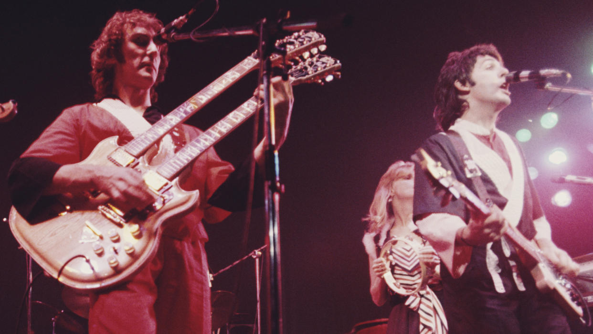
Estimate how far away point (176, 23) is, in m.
2.22
